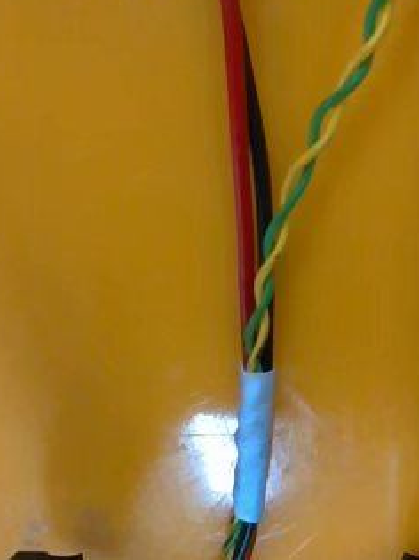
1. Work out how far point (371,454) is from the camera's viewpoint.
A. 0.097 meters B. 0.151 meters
A.
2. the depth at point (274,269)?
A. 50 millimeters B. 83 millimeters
B.
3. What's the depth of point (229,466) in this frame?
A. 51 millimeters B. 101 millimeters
B.
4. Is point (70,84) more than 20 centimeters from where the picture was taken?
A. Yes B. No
B.
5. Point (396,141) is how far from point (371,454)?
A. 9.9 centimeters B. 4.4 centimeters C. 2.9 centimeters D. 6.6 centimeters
B.
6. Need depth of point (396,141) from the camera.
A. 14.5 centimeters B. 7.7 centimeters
B.
